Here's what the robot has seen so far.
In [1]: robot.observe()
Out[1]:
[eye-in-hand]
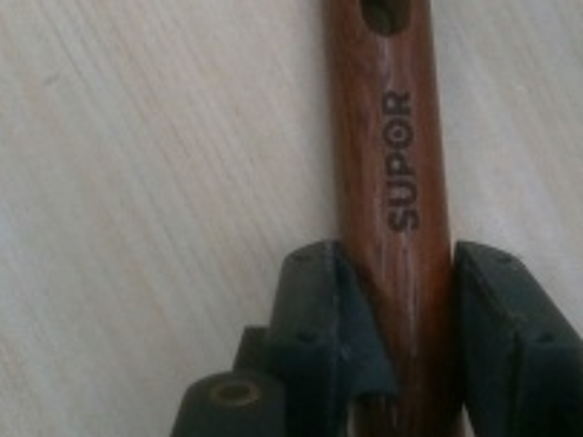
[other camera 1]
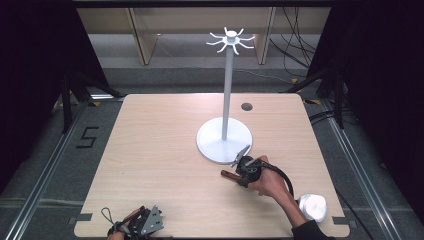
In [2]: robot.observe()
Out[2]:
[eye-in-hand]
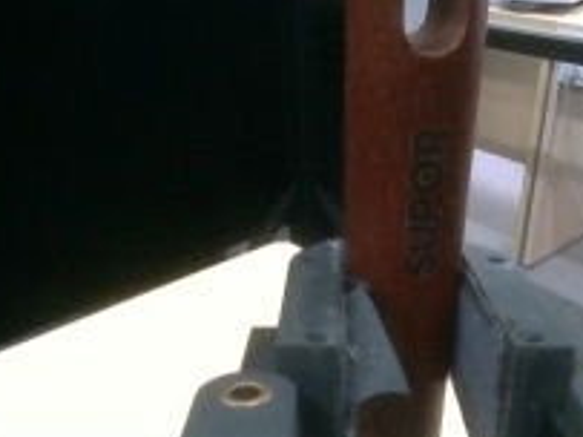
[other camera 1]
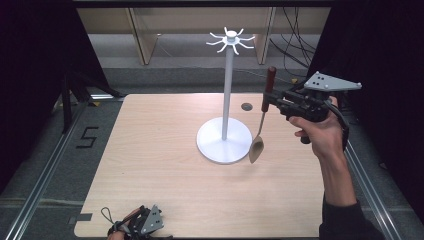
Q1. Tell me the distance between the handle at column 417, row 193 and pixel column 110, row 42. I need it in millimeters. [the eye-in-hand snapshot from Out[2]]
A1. around 1176 mm

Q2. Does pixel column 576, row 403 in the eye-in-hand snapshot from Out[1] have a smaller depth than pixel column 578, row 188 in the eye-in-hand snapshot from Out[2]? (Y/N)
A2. Y

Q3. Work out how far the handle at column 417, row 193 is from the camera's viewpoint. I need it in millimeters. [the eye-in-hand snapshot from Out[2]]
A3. around 86 mm

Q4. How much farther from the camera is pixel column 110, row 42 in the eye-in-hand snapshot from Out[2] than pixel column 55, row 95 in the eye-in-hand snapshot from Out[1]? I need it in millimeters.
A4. 1053 mm

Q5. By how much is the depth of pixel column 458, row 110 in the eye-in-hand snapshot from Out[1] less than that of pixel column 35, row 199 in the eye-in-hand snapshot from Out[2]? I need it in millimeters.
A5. 1050 mm

